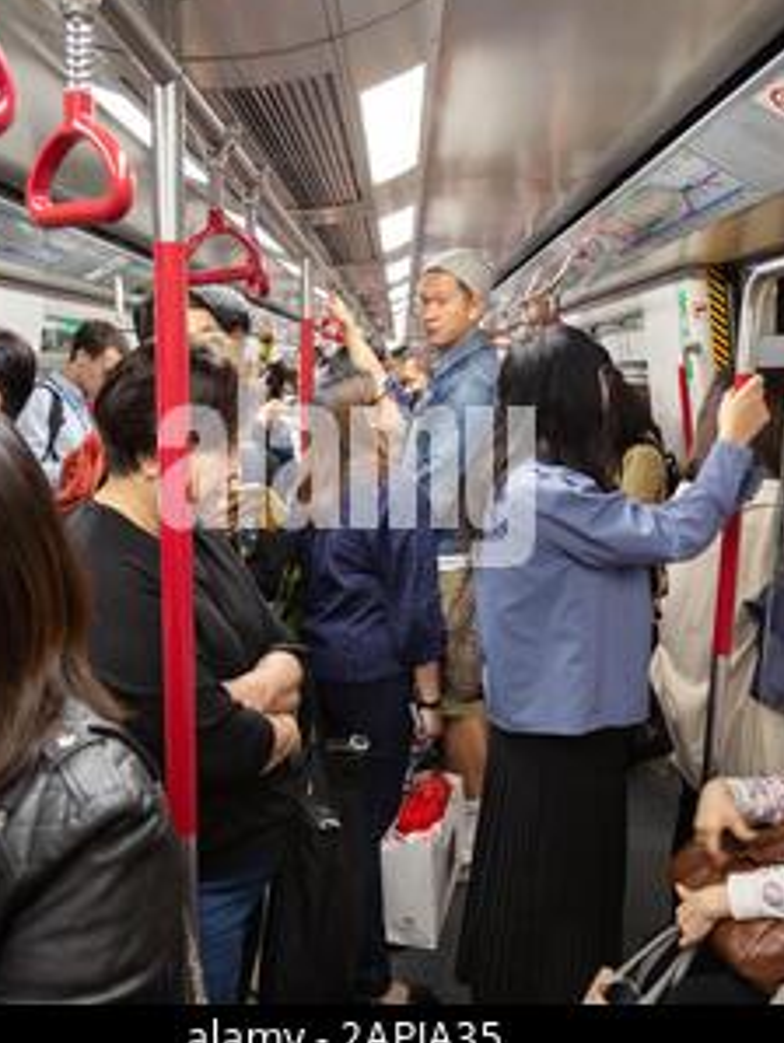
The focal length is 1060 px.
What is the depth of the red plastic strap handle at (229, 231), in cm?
233.2
